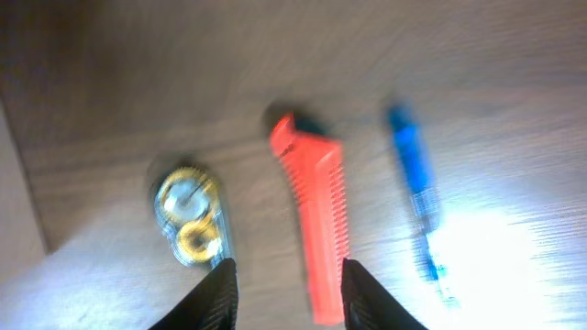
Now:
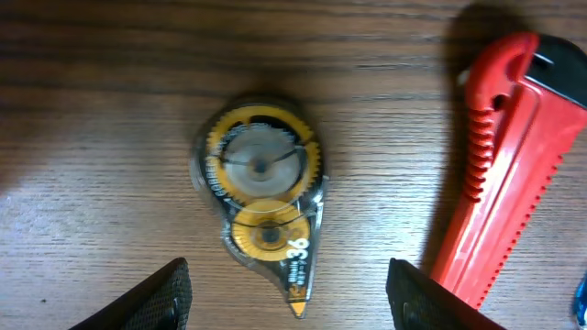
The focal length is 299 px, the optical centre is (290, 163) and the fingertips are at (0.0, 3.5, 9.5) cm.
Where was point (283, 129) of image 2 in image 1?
[194, 181]
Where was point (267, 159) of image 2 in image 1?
[188, 198]
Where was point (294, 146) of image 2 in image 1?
[201, 188]
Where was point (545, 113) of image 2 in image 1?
[312, 148]
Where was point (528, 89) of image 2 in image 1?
[299, 138]
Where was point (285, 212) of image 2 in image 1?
[202, 226]
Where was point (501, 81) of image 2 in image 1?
[287, 137]
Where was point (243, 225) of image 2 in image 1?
[183, 238]
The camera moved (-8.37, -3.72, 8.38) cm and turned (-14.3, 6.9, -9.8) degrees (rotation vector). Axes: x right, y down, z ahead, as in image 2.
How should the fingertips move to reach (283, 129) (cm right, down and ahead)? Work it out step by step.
Same point in image 1: (194, 181)
Lens distortion: small
Corrected for the turn = (194, 181) rotated by (14.3, -6.9, 9.8) degrees = (154, 84)
Shift in x = 154 - 283 = -129 px
Pixels from centre = 154 - 290 = -136 px
Depth = (focal length · move right - pixels from centre · move ahead) / shift = (299 · (-8.37) - (-136) · 8.38) / (-129) = (-2502.63 - (-1139.68)) / (-129) = -1362.95 / (-129) = 10.6 cm
Right of the camera = (x - centre x) · depth / focal length = (283 - 290) · 10.6 / 299 = -0.2 cm
Down from the camera = (y - centre y) · depth / focal length = (129 - 163) · 10.6 / 299 = -1.2 cm
Offset = (right, down, depth) - fingertips = (-0.2, -1.2, 10.6) - (0.0, 3.5, 9.5) = (-0.2, -4.7, 1.1) cm
If I closed now, would that point be between the fingertips? no
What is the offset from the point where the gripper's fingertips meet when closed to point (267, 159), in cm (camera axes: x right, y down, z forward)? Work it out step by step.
Same point in image 1: (188, 198)
Lens distortion: small
Corrected for the turn = (188, 198) rotated by (14.3, -6.9, 9.8) degrees = (146, 101)
Shift in x = 146 - 267 = -121 px
Pixels from centre = 146 - 290 = -144 px
Depth = (focal length · move right - pixels from centre · move ahead) / shift = (299 · (-8.37) - (-144) · 8.38) / (-121) = (-2502.63 - (-1206.72)) / (-121) = -1295.91 / (-121) = 10.7 cm
Right of the camera = (x - centre x) · depth / focal length = (267 - 290) · 10.7 / 299 = -0.8 cm
Down from the camera = (y - centre y) · depth / focal length = (159 - 163) · 10.7 / 299 = -0.1 cm
Offset = (right, down, depth) - fingertips = (-0.8, -0.1, 10.7) - (0.0, 3.5, 9.5) = (-0.8, -3.6, 1.2) cm
If I closed now, would that point be between the fingertips? no
